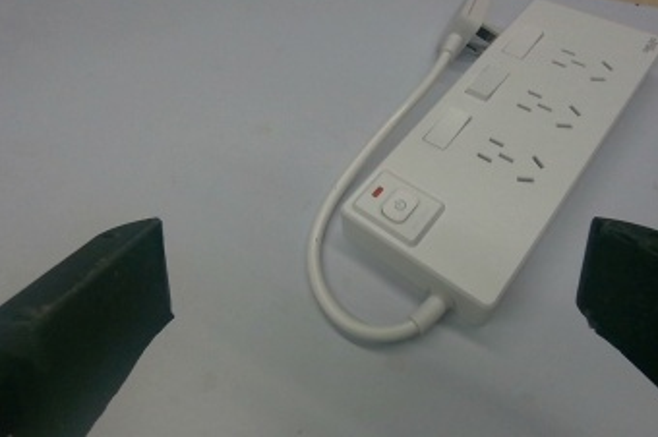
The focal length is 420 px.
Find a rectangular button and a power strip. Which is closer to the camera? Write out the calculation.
Rectangular button: pixel (453, 120), depth ≈ 23.5 cm
Power strip: pixel (451, 209), depth ≈ 20.6 cm
Comparison: 20.6 < 23.5
Closer: power strip
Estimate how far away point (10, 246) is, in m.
0.25
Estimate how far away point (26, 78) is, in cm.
33.9
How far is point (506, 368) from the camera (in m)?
0.19
